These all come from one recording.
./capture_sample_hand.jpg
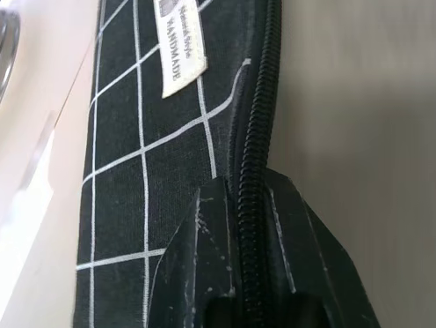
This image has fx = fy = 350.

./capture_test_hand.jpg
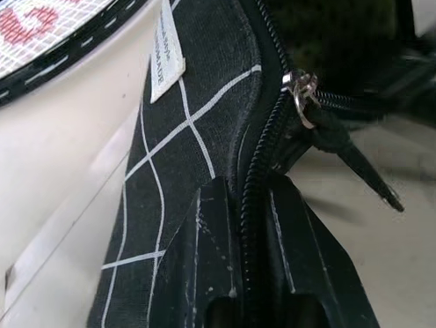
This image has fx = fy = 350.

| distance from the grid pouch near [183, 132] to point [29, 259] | 12 cm. |
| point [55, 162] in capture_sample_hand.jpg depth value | 25 cm. |
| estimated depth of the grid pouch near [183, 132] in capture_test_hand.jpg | 13 cm. |
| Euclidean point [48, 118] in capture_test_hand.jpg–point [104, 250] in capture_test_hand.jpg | 14 cm. |
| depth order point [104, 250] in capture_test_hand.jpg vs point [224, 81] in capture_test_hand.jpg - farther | Point [104, 250] in capture_test_hand.jpg. |
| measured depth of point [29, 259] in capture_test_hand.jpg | 18 cm. |
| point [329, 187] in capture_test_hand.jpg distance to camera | 14 cm. |
